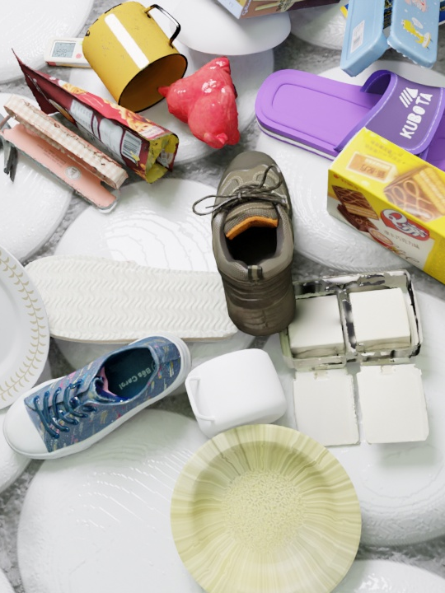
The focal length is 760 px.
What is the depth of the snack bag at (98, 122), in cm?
90.9
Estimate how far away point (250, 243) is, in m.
0.75
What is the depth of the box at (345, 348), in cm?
79.3
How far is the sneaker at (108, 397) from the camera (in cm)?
81.1
